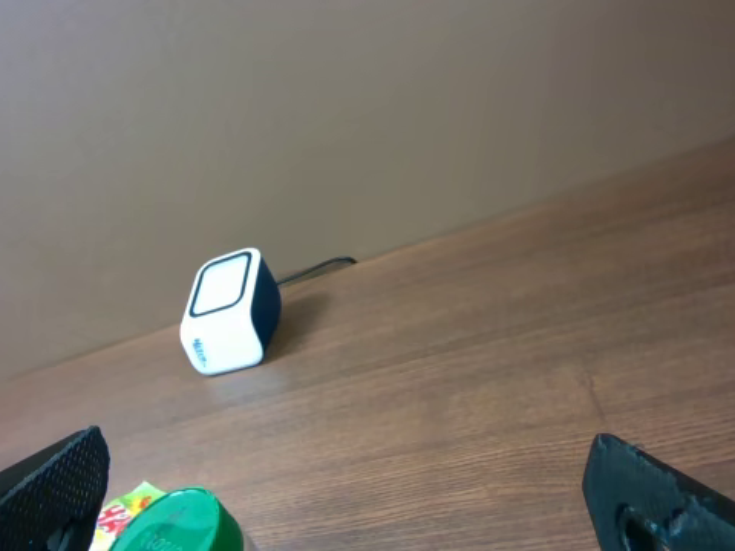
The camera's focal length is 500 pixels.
how about point 135,446, is it farther than 1000 millimetres from the camera
Answer yes or no.

no

From this vantage point, how far off is point 699,510? Tell me briefly.

The camera is 68 millimetres from point 699,510.

Let me know the depth of point 104,335. Tell me briefly.

Looks like 725 millimetres.

camera to point 423,372 distance pls
Tell me briefly.

Estimated at 406 millimetres.

In terms of depth, which comes first from the camera: point 547,37 or point 414,192? Tell me briefly.

Point 547,37, I think.

